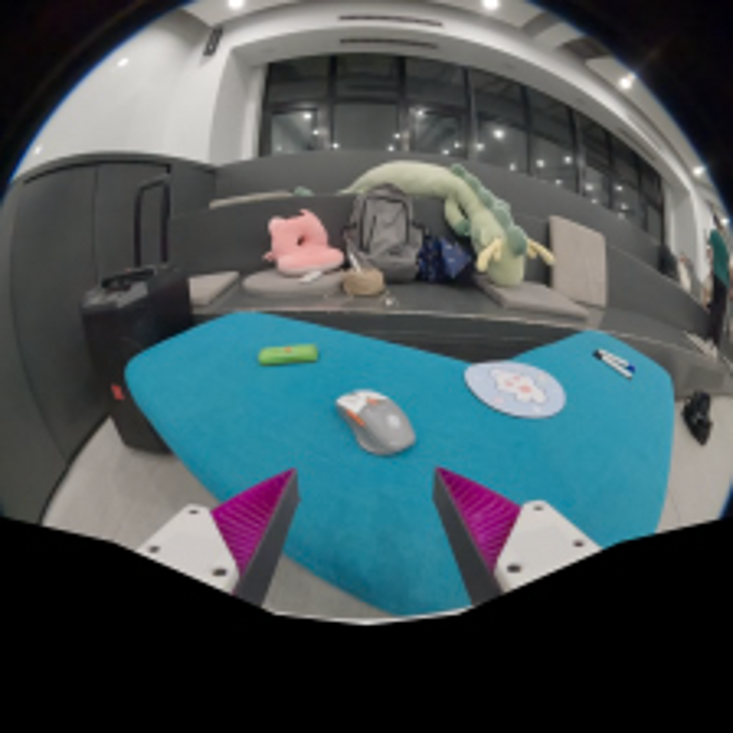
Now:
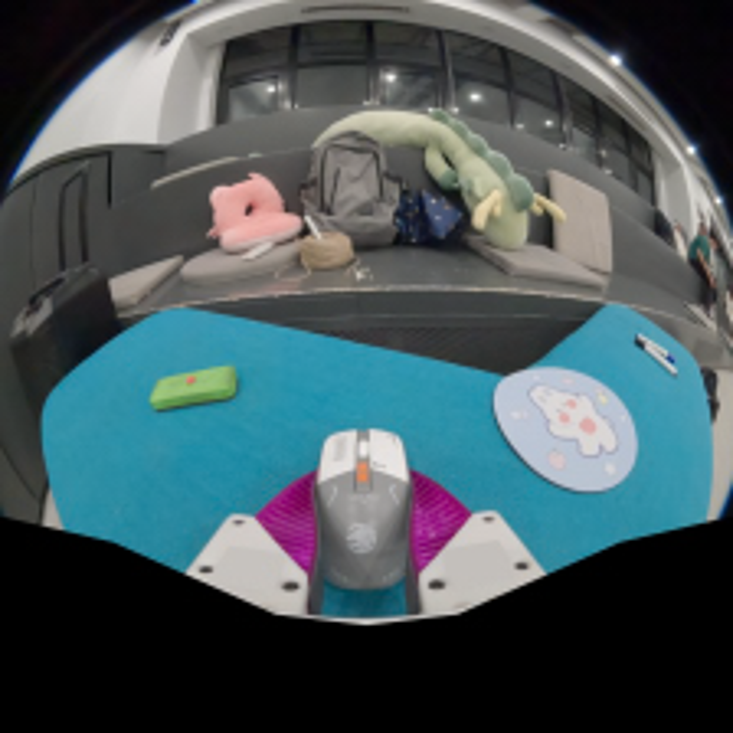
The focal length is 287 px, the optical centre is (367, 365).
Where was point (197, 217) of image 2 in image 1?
[253, 240]
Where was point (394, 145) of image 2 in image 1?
[420, 197]
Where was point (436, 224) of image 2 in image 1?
[450, 265]
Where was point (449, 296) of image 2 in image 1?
[452, 320]
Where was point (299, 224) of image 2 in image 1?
[342, 258]
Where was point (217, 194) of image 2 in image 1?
[275, 224]
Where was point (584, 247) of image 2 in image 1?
[578, 284]
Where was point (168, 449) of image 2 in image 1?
[275, 383]
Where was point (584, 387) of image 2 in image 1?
[529, 372]
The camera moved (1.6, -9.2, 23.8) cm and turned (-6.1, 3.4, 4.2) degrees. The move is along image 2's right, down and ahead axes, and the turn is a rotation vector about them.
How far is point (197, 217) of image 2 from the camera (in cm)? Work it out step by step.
Match in image 1: (253, 240)
Lens distortion: too large to triangulate
Depth by eye ≈ 90.3 cm
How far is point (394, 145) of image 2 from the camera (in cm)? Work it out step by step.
Match in image 1: (420, 197)
Lens distortion: too large to triangulate
Depth by eye ≈ 88.0 cm
